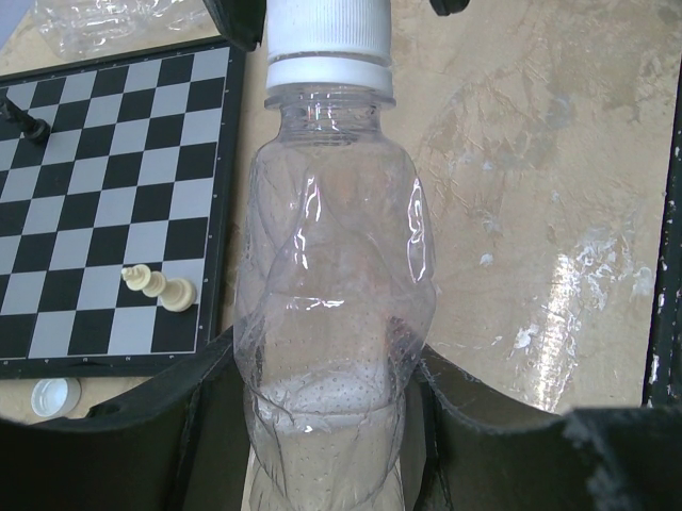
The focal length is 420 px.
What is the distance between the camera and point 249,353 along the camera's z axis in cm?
9.3

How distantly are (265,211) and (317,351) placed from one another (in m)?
0.033

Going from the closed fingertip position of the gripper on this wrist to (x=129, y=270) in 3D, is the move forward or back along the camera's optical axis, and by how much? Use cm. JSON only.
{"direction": "forward", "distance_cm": 10.6}

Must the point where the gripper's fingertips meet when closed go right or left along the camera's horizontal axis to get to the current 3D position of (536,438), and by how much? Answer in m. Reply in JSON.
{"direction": "right", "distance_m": 0.026}

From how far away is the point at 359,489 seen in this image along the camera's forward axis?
0.297 feet

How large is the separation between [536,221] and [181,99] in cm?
32.1

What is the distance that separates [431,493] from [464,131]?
30.8 centimetres

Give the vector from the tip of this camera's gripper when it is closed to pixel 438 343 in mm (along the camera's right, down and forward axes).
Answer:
(70, 33, 135)

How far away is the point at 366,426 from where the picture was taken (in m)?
0.088

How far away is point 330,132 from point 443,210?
236 millimetres

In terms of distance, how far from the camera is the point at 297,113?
0.301 ft

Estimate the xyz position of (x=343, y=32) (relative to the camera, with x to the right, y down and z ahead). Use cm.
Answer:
(-0.1, -4.8, 8.7)

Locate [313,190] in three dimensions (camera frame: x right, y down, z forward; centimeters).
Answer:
(-0.7, -1.5, 9.0)

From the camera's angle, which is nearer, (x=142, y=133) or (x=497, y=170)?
(x=497, y=170)

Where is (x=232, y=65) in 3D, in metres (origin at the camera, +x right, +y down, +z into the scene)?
(-0.106, -0.178, 0.380)

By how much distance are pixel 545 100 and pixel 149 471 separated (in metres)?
0.364

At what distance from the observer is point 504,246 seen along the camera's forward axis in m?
0.296

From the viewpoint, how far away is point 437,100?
34.9 centimetres

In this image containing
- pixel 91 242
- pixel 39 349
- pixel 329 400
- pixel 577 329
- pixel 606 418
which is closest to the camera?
pixel 606 418

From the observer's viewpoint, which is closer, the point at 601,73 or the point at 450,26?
the point at 601,73

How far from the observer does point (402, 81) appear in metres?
0.362

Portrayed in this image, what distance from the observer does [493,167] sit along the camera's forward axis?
0.318 metres

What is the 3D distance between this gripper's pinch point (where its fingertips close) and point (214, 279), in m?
0.186

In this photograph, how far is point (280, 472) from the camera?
3.55 inches

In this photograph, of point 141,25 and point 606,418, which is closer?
point 606,418

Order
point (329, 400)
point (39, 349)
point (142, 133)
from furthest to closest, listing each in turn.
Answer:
point (142, 133) > point (39, 349) > point (329, 400)

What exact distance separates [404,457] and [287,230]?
0.205 feet
